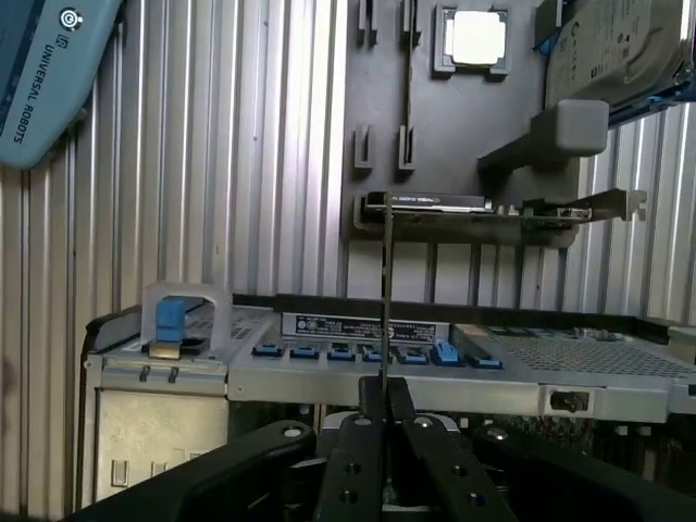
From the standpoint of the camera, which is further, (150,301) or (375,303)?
(375,303)

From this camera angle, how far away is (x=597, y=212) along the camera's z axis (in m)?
0.289

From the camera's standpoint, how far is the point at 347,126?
370mm

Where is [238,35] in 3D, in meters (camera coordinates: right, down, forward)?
(-0.094, -0.200, 0.368)

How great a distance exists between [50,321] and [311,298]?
23.3 centimetres

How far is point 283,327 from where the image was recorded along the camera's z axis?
36.5cm

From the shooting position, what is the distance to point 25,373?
378 millimetres

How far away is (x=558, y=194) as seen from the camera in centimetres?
37.4

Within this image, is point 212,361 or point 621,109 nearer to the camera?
point 212,361

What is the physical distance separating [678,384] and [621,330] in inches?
5.75

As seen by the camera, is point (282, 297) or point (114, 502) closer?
point (114, 502)

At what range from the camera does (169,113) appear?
369 mm

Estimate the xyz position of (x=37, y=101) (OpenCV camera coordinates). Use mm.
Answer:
(-241, -128, 330)

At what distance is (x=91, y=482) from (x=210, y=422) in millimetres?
69

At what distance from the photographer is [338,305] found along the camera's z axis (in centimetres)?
36.7

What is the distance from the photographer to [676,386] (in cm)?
23.3

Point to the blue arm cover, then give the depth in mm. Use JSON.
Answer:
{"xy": [45, 75], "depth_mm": 327}

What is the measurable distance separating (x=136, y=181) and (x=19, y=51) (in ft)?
0.400
